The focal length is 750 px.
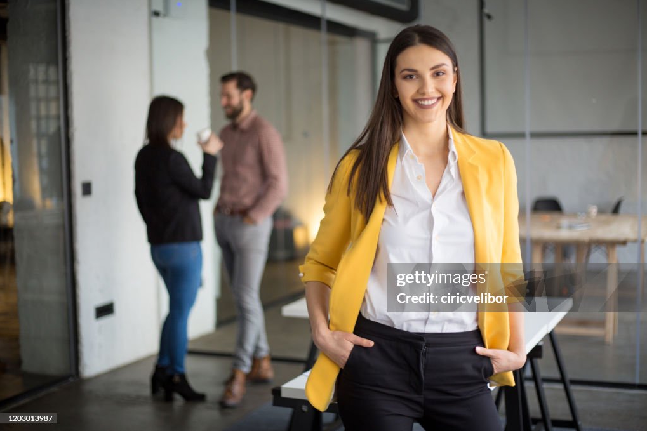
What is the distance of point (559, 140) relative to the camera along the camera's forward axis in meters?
4.47

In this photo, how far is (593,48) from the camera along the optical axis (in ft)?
14.4

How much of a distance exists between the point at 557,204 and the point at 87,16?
3100 mm

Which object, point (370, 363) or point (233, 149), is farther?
point (233, 149)

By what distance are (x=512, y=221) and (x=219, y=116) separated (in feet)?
12.9

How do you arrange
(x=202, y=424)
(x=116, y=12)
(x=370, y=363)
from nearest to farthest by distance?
(x=370, y=363), (x=202, y=424), (x=116, y=12)

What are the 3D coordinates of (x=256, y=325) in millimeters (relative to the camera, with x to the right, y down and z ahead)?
(-394, 654, 4454)

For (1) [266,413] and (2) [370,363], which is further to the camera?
(1) [266,413]

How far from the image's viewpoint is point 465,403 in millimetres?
1681

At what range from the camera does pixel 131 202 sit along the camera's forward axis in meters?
5.13

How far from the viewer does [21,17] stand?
430cm

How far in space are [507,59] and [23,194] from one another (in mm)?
2965

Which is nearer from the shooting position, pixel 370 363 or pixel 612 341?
pixel 370 363

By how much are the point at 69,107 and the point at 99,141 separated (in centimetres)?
30

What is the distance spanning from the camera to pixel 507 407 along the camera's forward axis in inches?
107

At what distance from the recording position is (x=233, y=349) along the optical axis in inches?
211

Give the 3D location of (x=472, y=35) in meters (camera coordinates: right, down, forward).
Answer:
(0.91, -1.10, 4.61)

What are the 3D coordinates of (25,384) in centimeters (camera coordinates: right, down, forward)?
(-173, 98, 438)

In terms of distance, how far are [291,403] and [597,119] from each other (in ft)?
8.94

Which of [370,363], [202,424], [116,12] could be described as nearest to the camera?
[370,363]

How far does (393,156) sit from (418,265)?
0.89 feet

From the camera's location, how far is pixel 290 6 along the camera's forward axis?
5.05 meters

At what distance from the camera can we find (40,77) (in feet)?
14.6
